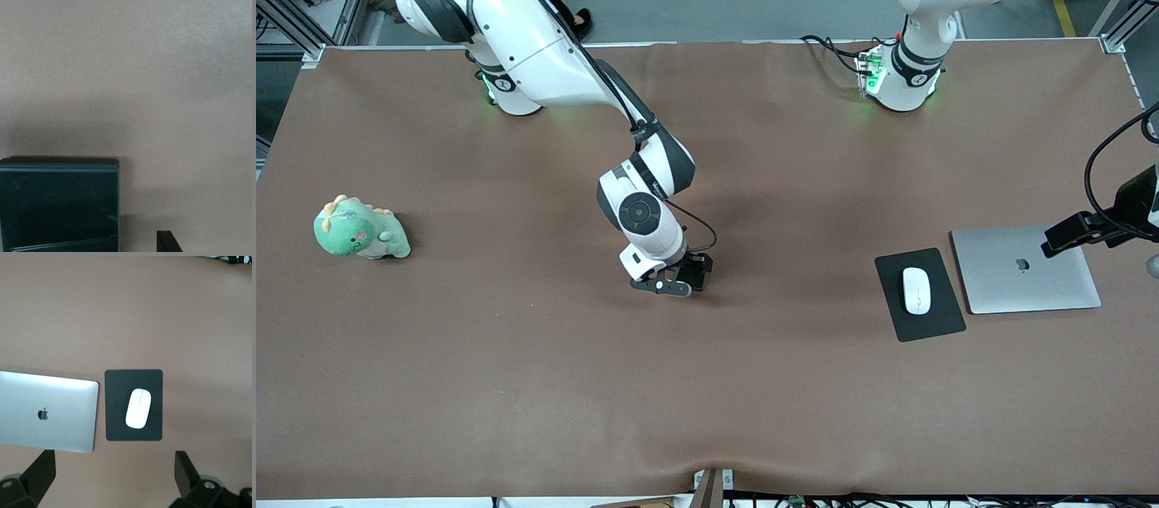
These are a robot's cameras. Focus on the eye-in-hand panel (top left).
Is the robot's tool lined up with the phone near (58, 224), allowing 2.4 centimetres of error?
yes
